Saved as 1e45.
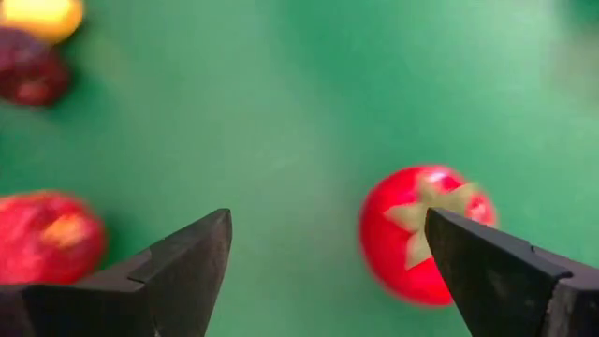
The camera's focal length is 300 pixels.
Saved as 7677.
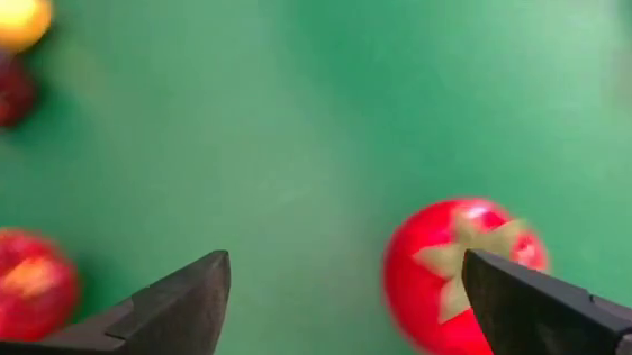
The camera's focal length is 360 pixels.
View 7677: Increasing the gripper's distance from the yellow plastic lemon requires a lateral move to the right.
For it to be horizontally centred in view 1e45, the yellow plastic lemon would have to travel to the right.
